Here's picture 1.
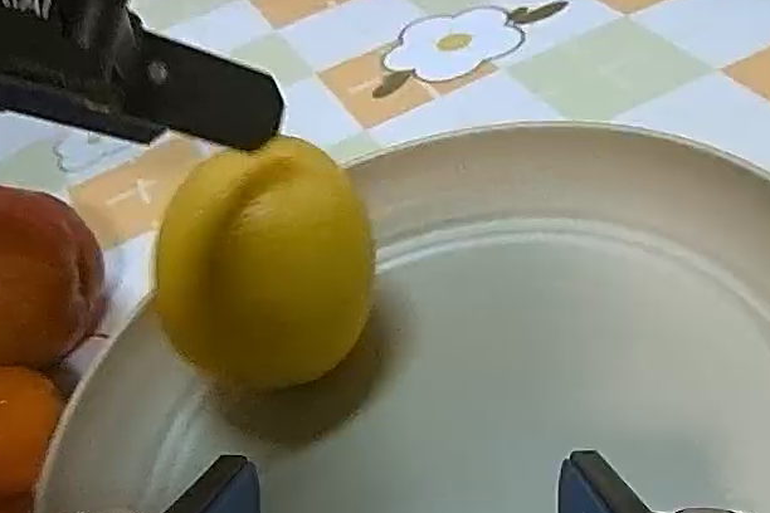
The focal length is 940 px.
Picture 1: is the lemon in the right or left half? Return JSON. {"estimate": "left"}
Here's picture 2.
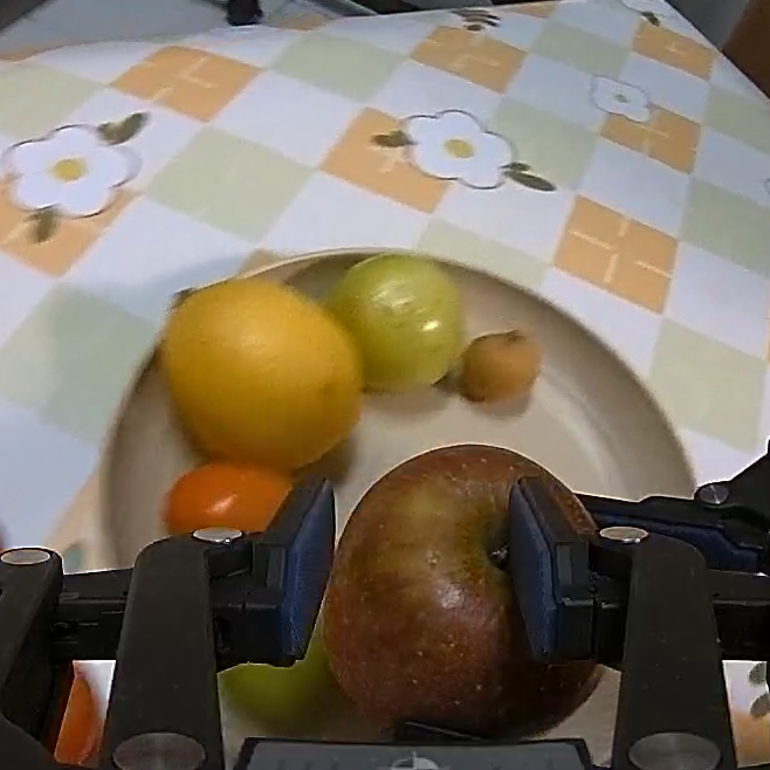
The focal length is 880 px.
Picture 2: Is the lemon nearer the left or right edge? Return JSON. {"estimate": "left"}
